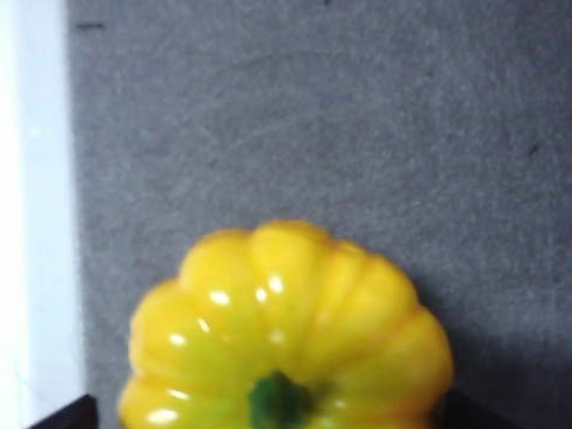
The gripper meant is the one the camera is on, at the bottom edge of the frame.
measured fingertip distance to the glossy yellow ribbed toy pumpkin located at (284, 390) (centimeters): 1.9
